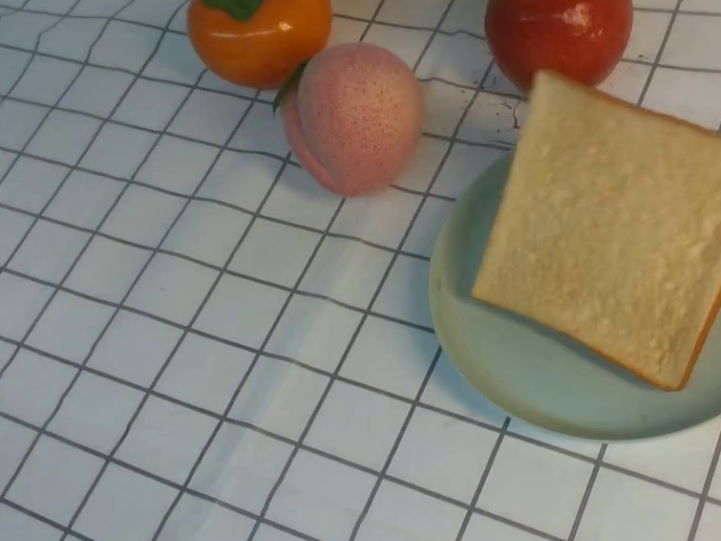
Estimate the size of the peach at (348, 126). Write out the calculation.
Real size ≈ 7.7 cm
Opposite edges: (314, 177), (396, 57)
Size in the image = √((396 − 314)² + (177 − 57)²) = 145 px
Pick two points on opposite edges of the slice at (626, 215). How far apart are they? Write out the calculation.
Real size ≈ 11.2 cm
Opposite edges: (582, 343), (662, 115)
Size in the image = √((662 − 582)² + (343 − 115)²) = 242 px
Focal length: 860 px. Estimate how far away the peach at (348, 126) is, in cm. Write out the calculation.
Distance = focal length × real size / size in the image = 860 × 7.7 / 145 = 45.7 cm
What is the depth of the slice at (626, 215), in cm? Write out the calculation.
Distance = focal length × real size / size in the image = 860 × 11.2 / 242 = 39.8 cm
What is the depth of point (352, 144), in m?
0.452
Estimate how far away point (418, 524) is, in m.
0.403
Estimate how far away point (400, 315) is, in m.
0.459
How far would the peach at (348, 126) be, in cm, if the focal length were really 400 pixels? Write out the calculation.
Distance = focal length × real size / size in the image = 400 × 7.7 / 145 = 21.2 cm
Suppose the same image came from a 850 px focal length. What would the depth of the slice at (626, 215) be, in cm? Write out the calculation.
Distance = focal length × real size / size in the image = 850 × 11.2 / 242 = 39.3 cm
